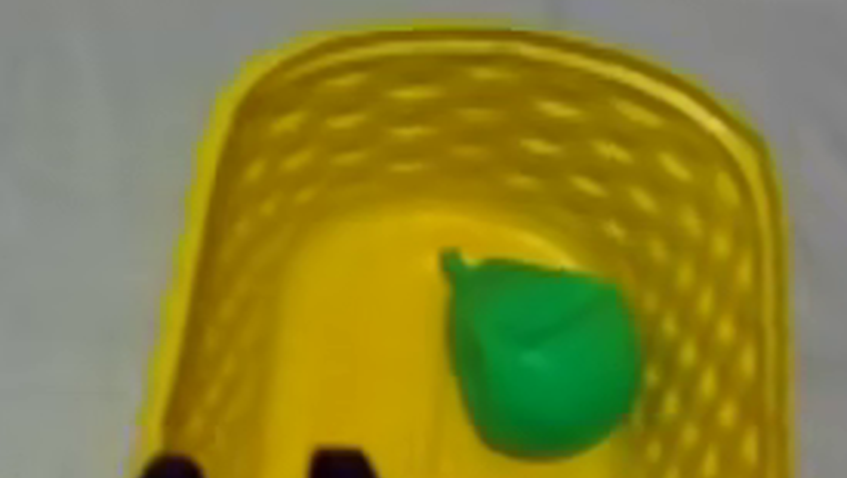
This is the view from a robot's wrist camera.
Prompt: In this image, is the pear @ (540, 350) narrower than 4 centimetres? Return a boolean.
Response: false

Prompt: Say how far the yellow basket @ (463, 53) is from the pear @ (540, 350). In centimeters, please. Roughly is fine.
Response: 10 centimetres

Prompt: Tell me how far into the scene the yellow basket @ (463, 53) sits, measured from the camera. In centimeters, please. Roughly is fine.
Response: 37 centimetres

